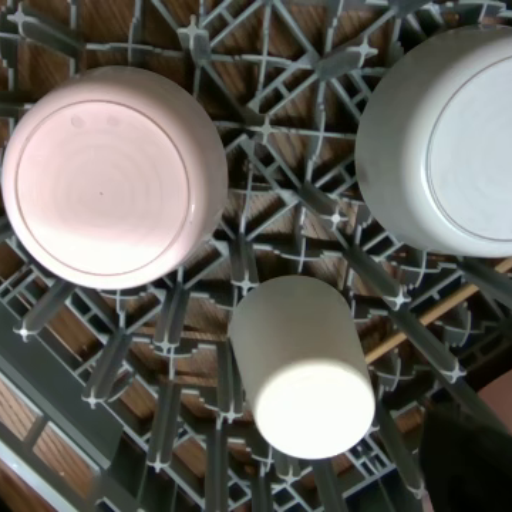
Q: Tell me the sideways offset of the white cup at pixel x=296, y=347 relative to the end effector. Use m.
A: 0.045 m right
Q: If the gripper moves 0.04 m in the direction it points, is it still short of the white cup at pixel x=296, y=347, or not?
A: yes
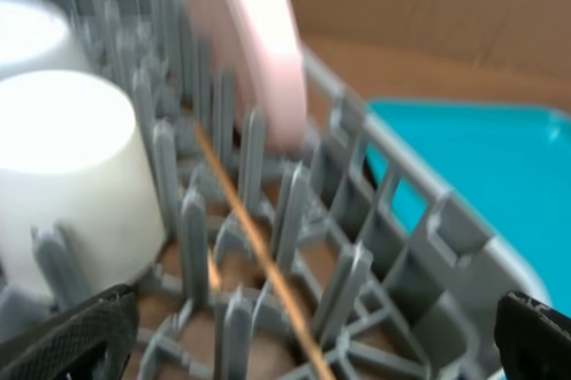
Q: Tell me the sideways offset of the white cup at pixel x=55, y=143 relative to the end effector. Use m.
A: 0.092 m left
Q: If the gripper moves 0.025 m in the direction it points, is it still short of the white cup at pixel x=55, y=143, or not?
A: yes
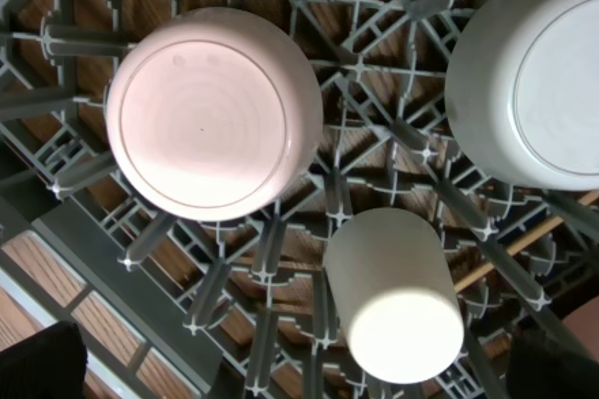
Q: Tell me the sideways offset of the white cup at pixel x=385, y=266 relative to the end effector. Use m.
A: 0.045 m right
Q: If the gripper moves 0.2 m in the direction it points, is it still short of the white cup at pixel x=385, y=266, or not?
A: no
